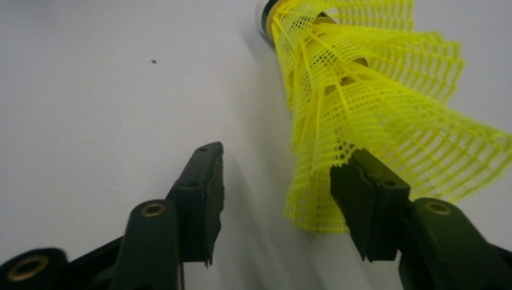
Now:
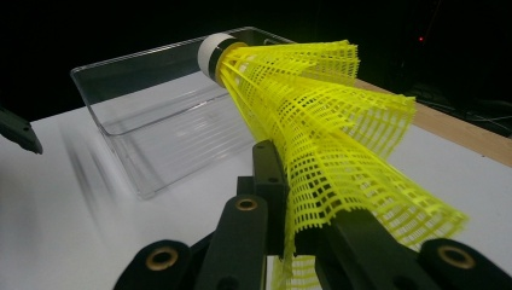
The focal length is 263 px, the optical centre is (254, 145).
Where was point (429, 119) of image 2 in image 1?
out of view
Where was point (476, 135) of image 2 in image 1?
out of view
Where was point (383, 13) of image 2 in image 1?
out of view
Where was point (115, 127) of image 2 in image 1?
out of view
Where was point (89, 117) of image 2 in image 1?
out of view
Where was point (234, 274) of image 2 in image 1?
on the gripper
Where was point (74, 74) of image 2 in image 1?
out of view
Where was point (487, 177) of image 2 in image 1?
out of view
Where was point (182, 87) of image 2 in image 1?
out of view
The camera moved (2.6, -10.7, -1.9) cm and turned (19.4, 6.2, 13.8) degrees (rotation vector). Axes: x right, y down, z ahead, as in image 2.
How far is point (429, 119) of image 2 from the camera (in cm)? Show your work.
Same point in image 1: out of view, so can't triangulate
Depth by eye ≈ 37.2 cm
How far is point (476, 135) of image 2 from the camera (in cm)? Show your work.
Same point in image 1: out of view, so can't triangulate
Depth by eye ≈ 34.3 cm
